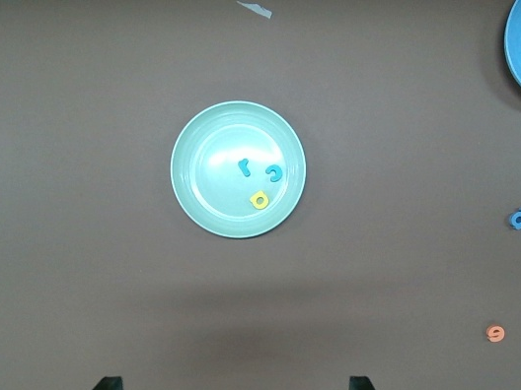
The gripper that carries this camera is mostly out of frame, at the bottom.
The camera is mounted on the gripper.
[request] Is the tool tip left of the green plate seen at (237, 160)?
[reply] no
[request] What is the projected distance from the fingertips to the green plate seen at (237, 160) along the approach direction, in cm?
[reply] 42.3 cm
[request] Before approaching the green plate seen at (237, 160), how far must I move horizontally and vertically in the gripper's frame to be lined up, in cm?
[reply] left by 2.7 cm; up by 14.7 cm
